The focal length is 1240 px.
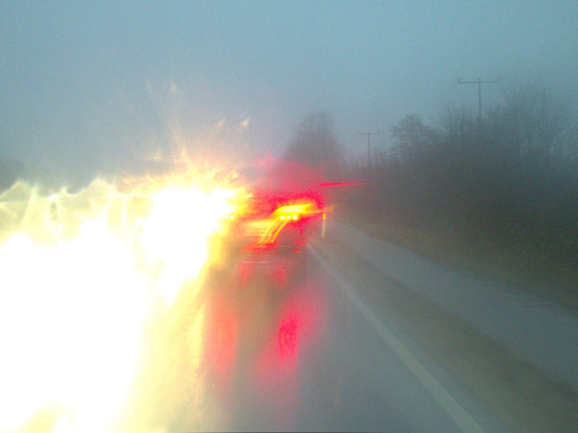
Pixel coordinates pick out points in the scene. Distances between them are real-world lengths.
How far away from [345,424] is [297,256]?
13.1 m

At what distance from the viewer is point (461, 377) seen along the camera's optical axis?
36.7 ft

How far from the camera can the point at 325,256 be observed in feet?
69.6

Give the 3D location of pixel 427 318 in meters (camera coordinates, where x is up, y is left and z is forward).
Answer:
(-1.35, -1.84, 16.42)

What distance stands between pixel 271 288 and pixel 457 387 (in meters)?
14.3

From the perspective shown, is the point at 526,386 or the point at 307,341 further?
the point at 307,341

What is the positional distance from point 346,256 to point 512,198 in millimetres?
13179

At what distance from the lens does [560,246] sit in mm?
26047

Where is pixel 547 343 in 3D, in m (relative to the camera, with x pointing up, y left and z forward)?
(-1.45, -2.97, 14.25)

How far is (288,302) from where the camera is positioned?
69.3 ft

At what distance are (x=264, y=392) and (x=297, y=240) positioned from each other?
2623 millimetres

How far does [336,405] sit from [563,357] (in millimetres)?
4550

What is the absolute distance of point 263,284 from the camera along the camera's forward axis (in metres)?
21.2

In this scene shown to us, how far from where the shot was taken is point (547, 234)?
2761cm

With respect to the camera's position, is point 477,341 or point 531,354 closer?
point 531,354

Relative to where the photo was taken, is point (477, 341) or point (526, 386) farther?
point (477, 341)

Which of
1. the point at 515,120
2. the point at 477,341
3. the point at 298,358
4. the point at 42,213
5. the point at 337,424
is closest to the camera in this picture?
the point at 337,424

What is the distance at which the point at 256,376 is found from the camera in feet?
68.9

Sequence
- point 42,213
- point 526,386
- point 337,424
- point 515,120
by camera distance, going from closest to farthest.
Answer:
point 337,424, point 526,386, point 42,213, point 515,120

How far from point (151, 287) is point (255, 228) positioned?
6.84ft

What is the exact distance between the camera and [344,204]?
145 feet

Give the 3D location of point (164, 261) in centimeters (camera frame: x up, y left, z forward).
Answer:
(-76, 211, 2102)

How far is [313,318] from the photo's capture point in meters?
20.9
